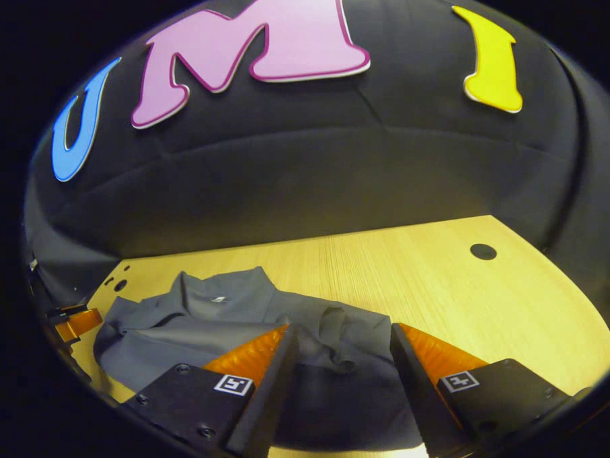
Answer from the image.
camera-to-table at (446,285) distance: 10 inches
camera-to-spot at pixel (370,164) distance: 13 inches
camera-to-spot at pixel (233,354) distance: 4 inches
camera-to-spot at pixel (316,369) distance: 7 inches
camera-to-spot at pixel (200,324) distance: 10 inches
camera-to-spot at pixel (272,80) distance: 9 inches
